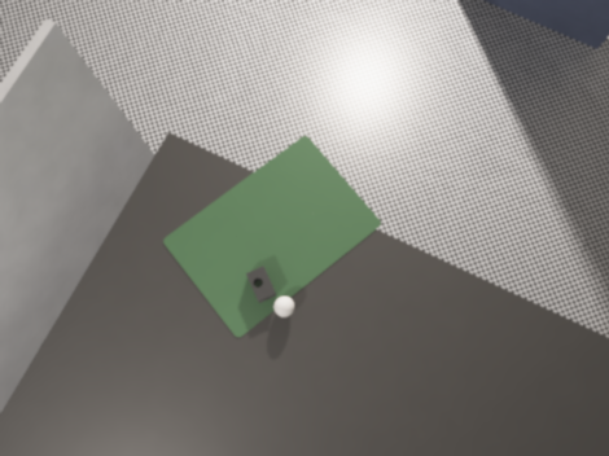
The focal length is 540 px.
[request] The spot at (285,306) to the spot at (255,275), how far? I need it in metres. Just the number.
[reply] 0.095
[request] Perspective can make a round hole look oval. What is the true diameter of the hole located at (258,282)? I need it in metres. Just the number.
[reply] 0.020
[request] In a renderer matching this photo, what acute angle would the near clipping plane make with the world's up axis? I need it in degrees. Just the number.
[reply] 75
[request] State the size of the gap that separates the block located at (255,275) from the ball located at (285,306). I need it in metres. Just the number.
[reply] 0.011
